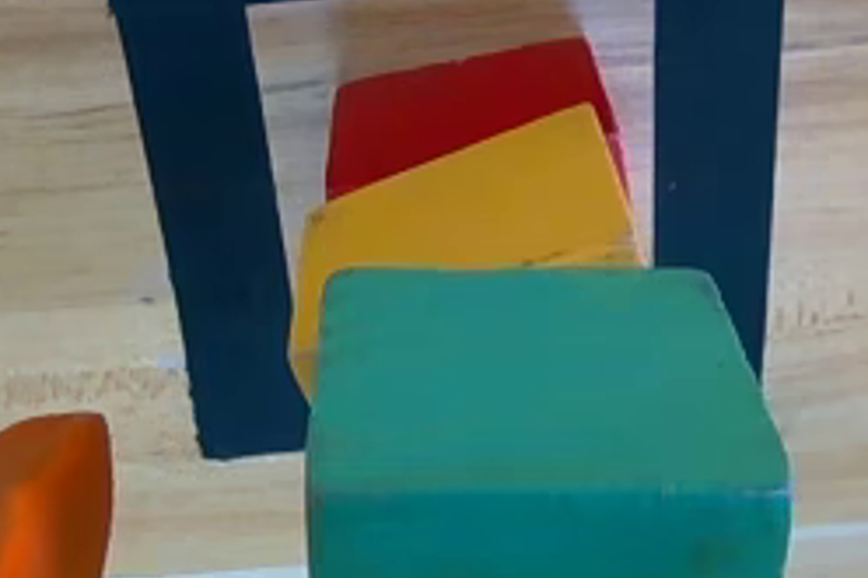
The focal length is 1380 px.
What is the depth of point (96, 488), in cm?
13.1
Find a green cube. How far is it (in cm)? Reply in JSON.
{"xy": [544, 453], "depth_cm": 11.2}
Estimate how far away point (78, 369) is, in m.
0.243
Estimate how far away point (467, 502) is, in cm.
10.9
